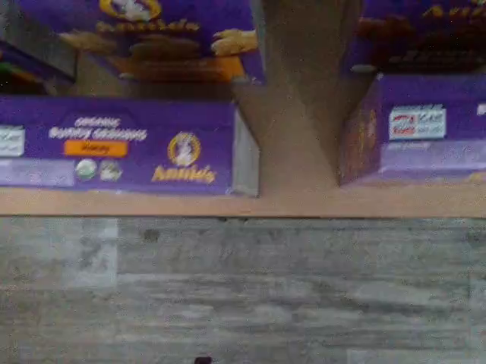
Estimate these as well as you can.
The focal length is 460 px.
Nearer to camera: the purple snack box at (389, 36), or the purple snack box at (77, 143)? the purple snack box at (77, 143)
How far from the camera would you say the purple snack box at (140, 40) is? 319 millimetres
